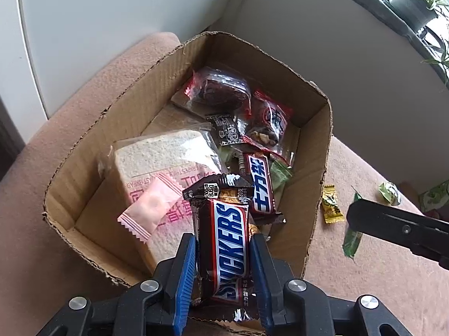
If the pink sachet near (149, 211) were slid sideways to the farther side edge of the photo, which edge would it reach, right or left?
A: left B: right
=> B
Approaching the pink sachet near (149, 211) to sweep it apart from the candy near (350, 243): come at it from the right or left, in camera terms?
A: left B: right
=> B
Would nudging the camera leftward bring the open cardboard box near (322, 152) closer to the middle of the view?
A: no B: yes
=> A
